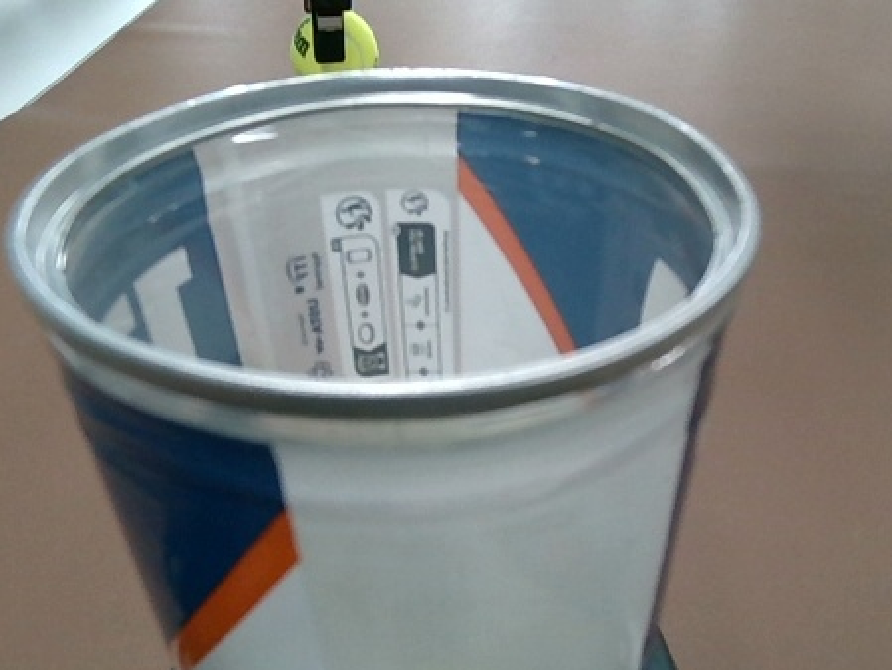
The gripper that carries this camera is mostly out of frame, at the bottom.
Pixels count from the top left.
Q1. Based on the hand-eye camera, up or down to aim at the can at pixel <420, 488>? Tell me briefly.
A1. Direction: up.

